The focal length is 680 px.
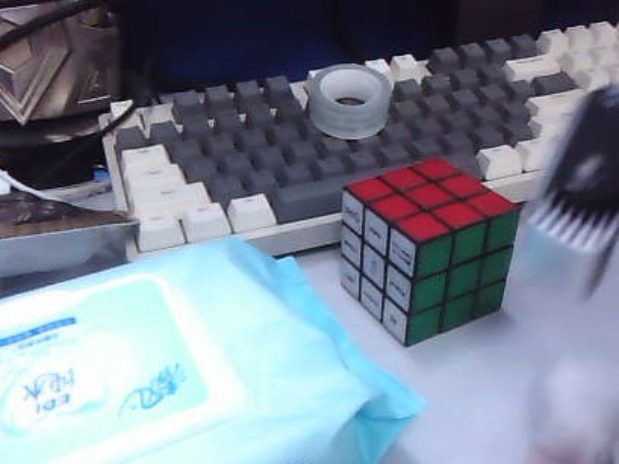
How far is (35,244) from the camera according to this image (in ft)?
0.98

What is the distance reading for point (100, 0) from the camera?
0.42m

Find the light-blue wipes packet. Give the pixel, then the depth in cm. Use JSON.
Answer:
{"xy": [65, 425], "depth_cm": 20.3}

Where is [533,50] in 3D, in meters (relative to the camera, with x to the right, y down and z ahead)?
(0.151, -0.122, 0.474)

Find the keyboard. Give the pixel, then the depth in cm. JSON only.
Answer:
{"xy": [307, 154], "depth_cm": 38.2}

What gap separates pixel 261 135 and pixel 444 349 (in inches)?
6.71

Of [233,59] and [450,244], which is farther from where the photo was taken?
[233,59]

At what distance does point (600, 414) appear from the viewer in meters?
0.27

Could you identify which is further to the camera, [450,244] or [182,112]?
[182,112]

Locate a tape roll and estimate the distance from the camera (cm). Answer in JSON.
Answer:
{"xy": [353, 97], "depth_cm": 41.7}

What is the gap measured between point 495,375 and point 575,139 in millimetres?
135

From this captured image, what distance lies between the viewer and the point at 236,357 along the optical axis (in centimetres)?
22.8

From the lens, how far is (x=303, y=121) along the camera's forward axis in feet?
1.35

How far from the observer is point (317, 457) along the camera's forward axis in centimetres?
21.1

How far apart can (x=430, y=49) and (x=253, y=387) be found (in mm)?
439

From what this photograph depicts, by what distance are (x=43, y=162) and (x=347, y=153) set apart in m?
0.20

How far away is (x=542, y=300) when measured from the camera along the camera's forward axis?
332 mm

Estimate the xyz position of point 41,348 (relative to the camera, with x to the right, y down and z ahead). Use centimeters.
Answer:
(-8.9, 3.9, 22.7)

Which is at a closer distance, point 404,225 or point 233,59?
point 404,225

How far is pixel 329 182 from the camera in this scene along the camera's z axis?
0.36 meters
